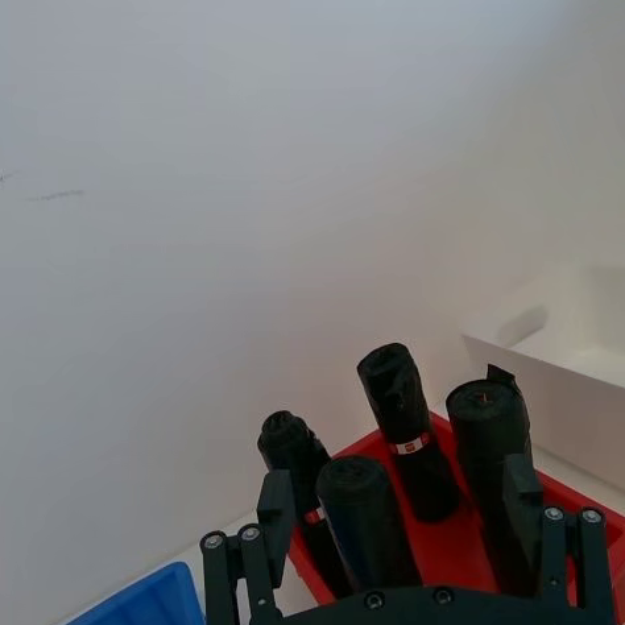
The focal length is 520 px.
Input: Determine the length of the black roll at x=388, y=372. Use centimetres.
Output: I make the black roll at x=388, y=372 about 15.5 centimetres.
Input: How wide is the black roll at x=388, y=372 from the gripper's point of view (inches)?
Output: Probably around 1.5 inches.
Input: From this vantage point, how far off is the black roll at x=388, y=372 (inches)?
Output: 15.4 inches from the camera.
